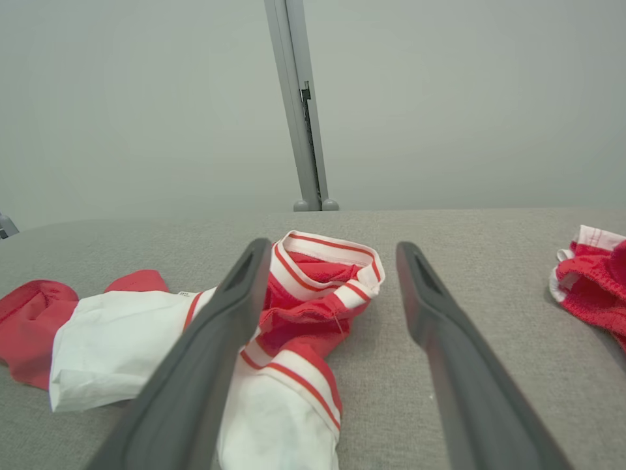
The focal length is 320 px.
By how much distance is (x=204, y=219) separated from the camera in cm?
48.4

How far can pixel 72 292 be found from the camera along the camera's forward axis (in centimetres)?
31.7

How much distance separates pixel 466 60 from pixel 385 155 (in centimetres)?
22.0

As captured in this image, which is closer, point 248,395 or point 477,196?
point 248,395

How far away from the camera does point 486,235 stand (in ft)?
1.10

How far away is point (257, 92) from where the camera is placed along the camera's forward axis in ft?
2.10

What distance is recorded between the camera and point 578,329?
0.710 feet

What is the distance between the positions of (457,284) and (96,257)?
0.43 m

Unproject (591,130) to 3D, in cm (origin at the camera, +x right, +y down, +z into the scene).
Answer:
(51.0, -19.1, 52.6)

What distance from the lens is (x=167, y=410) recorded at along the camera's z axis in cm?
5.8

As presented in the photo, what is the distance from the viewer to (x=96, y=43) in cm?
65.4

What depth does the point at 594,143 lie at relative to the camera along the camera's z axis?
536mm

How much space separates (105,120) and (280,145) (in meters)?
0.42

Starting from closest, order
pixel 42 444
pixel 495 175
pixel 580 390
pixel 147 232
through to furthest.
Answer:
pixel 580 390
pixel 42 444
pixel 147 232
pixel 495 175

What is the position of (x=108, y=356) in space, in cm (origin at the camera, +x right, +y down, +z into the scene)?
(-12.3, 7.4, 19.7)

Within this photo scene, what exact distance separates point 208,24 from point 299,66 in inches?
7.22

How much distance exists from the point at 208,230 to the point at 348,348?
284 mm

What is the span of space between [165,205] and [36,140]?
1.177 ft

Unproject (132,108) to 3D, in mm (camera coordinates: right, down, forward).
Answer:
(-402, -283, 719)

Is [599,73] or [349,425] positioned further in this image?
[599,73]

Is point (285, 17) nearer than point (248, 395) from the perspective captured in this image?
No

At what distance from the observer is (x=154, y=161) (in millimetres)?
783

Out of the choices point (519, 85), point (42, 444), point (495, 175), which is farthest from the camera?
point (495, 175)
